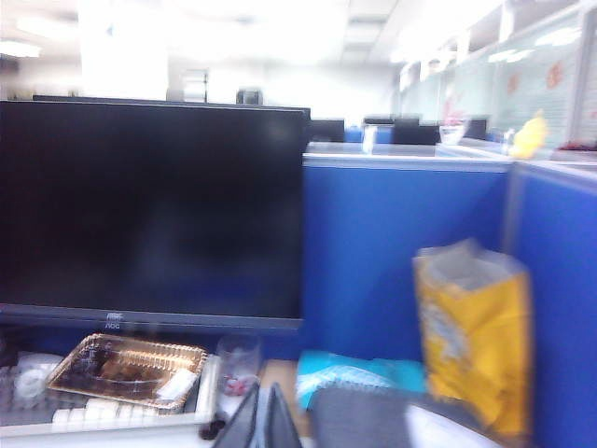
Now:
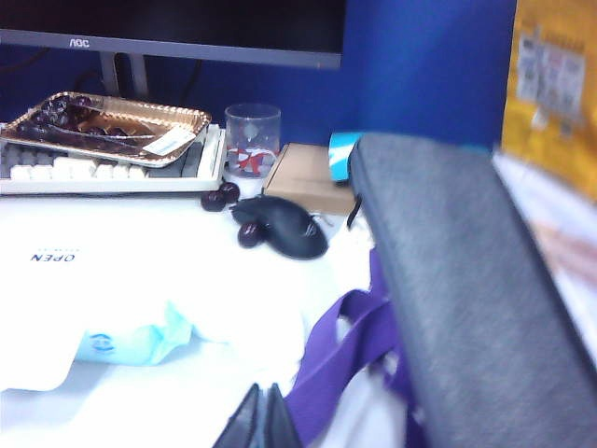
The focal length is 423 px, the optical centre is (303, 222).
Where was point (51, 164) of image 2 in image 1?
[84, 407]
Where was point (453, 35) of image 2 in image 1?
[381, 287]
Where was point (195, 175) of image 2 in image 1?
[194, 410]
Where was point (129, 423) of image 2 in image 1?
out of view
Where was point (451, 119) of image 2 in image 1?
[389, 341]
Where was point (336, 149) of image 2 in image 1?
[302, 376]
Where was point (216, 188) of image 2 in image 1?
[210, 421]
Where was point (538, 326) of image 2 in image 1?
out of view
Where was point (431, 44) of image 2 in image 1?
[367, 293]
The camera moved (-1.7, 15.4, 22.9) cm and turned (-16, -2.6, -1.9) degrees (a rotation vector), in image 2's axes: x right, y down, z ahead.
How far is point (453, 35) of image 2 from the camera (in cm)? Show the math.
Match in image 1: (381, 287)
Lens distortion: small
Corrected for the turn = (381, 287) rotated by (16, 2.6, 1.9) degrees = (401, 171)
Disparity in y = 171 - 35 = 136 px
Pixels from centre = 171 - 222 = -51 px
Depth = (focal length · move down - pixels from centre · move ahead) / disparity = (423 · 15.4 - (-51) · 22.9) / 136 = (6514.2 - (-1167.9)) / 136 = 7682.1 / 136 = 56.5 cm
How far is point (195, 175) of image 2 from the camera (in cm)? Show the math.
Match in image 1: (194, 410)
Lens distortion: small
Corrected for the turn = (194, 410) rotated by (16, 2.6, 1.9) degrees = (218, 277)
Disparity in y = 277 - 175 = 102 px
Pixels from centre = 277 - 222 = 55 px
Depth = (focal length · move down - pixels from centre · move ahead) / disparity = (423 · 15.4 - 55 · 22.9) / 102 = (6514.2 - 1259.5) / 102 = 5254.7 / 102 = 51.5 cm
